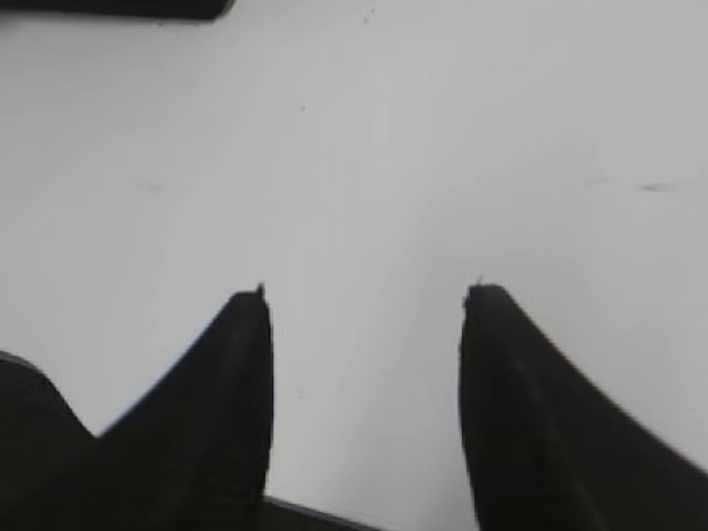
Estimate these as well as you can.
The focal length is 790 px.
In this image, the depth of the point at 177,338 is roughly 329 mm.
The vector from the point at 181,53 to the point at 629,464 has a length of 355 mm.
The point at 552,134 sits 366 mm from the camera.
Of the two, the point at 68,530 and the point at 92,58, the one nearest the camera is the point at 68,530.
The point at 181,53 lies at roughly 389 mm from the camera.
